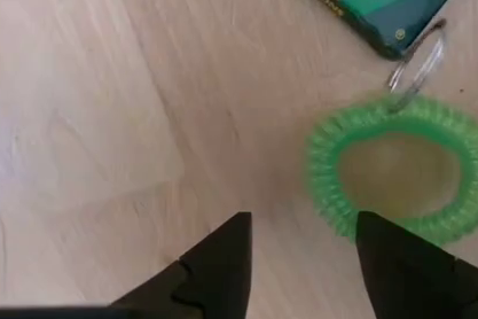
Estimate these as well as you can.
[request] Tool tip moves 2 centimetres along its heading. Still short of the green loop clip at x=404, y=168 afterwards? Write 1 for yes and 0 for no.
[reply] 0
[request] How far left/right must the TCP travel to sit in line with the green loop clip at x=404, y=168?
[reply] 1 inch to the right.
